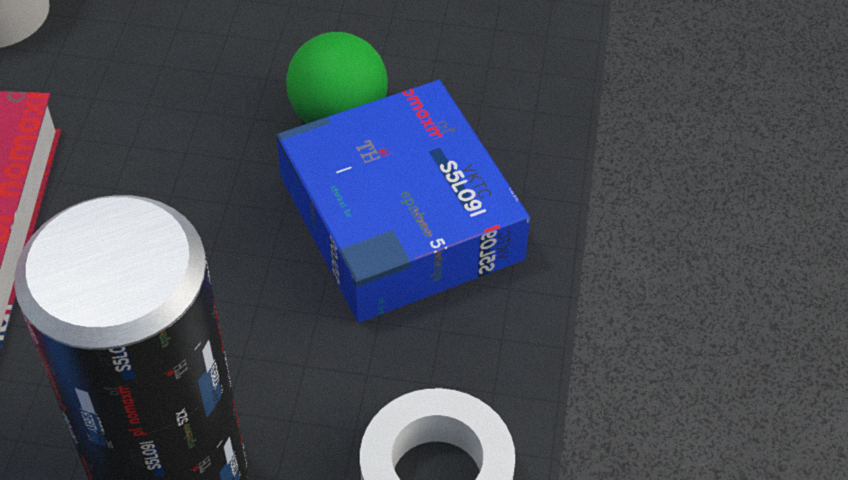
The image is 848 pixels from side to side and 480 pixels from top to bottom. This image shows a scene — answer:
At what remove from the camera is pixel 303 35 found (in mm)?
625

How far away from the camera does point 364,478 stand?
467 mm

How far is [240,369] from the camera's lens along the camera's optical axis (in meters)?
0.52

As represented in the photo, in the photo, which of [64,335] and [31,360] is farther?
[31,360]

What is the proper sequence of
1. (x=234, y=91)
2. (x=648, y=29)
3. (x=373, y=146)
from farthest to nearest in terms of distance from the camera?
(x=648, y=29)
(x=234, y=91)
(x=373, y=146)

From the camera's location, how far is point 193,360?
1.291 feet

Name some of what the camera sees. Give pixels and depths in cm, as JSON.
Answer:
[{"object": "can", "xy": [132, 341], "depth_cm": 36.9}]

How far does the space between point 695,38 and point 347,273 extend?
1147 millimetres

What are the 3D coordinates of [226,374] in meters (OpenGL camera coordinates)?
(-0.062, -0.042, -0.429)

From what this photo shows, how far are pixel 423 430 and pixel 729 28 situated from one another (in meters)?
1.20

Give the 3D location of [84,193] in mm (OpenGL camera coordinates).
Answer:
(-141, 19, -568)

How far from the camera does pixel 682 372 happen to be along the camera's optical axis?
4.282 feet

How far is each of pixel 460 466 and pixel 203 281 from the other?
0.15 m

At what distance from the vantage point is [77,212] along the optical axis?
390 millimetres

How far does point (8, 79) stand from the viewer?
0.61 meters

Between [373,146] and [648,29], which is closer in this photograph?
[373,146]

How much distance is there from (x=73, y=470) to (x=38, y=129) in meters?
0.15

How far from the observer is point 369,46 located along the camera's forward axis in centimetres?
57.1
